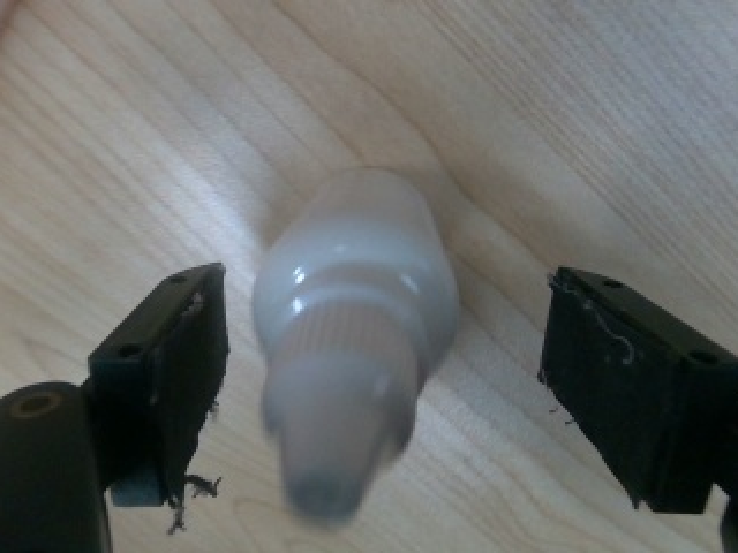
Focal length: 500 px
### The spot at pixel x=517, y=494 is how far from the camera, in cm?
Close to 14.5cm.

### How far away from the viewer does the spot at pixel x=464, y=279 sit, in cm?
Somewhere near 12.3cm.

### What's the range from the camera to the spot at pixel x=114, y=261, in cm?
12.5cm, roughly.

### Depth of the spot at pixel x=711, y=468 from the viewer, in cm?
7.2cm, roughly.

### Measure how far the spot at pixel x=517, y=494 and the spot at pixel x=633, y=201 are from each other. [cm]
Close to 8.6cm.

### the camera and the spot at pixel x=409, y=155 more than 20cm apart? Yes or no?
No.

